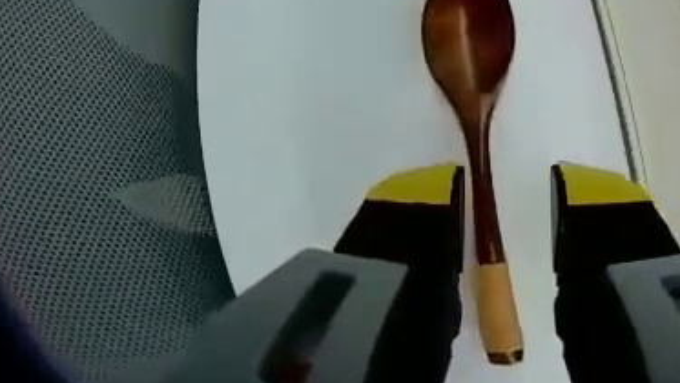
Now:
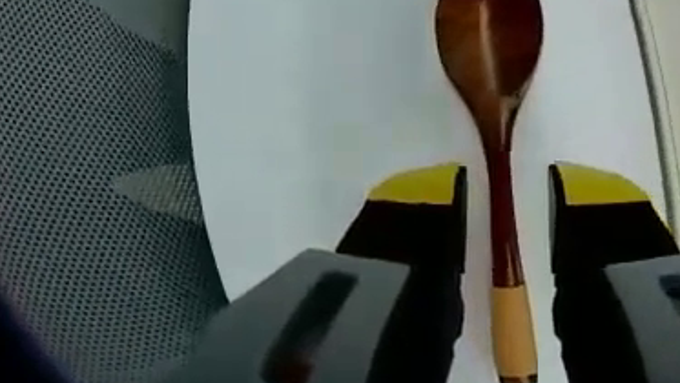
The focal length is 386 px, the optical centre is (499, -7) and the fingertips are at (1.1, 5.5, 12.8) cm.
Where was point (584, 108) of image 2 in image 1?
[554, 107]
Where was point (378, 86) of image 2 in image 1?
[371, 91]
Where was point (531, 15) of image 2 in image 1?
[505, 23]
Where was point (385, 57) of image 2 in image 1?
[376, 64]
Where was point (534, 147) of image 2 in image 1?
[510, 142]
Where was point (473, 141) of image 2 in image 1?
[456, 138]
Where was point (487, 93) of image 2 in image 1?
[468, 94]
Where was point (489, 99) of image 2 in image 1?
[470, 98]
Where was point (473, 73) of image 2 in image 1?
[455, 76]
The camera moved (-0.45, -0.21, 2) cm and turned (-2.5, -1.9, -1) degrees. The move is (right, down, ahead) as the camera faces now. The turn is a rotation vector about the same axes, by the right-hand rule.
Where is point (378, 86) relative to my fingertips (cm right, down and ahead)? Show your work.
Match in image 1: (371, 91)
Lens distortion: too large to triangulate
Estimated depth ≈ 14.2 cm
Right of the camera ≈ -4.7 cm
Down from the camera ≈ 3.6 cm
From the fingertips = (right, down, depth) - fingertips = (-4.7, 3.6, 14.2) - (1.1, 5.5, 12.8) = (-5.8, -1.9, 1.4) cm
Between the fingers? no
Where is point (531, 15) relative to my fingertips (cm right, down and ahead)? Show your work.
Match in image 1: (505, 23)
Lens distortion: small
Without the rotation = (505, 23) rotated by (2.5, 1.9, 1) degrees = (517, 6)
Shift in x = 517 - 531 = -14 px
Pixels from centre = 517 - 499 = 18 px
Depth = (focal length * move right - pixels from centre * move ahead) / shift = (386 * (-0.45) - 18 * 2) / (-14) = (-173.7 - 36) / (-14) = -209.7 / (-14) = 15.0 cm
Right of the camera = (x - centre x) * depth / focal length = (531 - 499) * 15.0 / 386 = 1.2 cm
Down from the camera = (y - centre y) * depth / focal length = (15 - (-7)) * 15.0 / 386 = 0.9 cm
From the fingertips = (right, down, depth) - fingertips = (1.2, 0.9, 15.0) - (1.1, 5.5, 12.8) = (0.1, -4.6, 2.2) cm
Between the fingers? no
